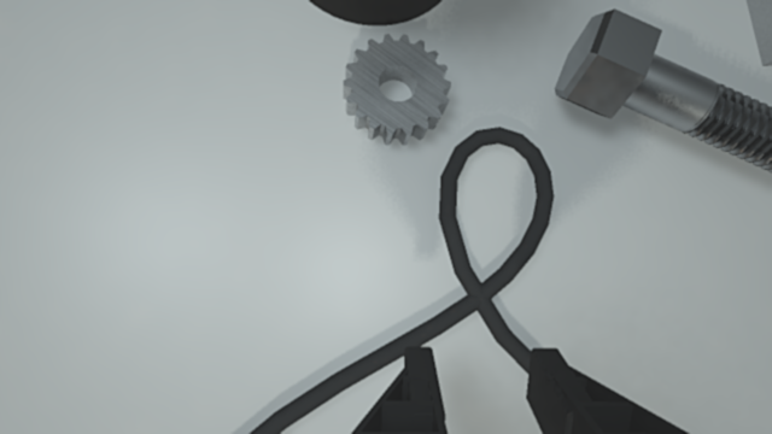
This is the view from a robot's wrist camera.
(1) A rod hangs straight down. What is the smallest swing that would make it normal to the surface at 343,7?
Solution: roughly 86°
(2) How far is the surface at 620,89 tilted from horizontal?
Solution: roughly 60°
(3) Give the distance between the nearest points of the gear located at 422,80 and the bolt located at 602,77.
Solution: roughly 39 millimetres
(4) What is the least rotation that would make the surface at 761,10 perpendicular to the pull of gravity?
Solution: roughly 90°
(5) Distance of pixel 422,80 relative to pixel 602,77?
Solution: roughly 59 millimetres
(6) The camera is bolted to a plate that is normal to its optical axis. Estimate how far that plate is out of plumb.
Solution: roughly 78°
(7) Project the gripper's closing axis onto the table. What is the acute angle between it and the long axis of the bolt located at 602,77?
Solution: roughly 23°
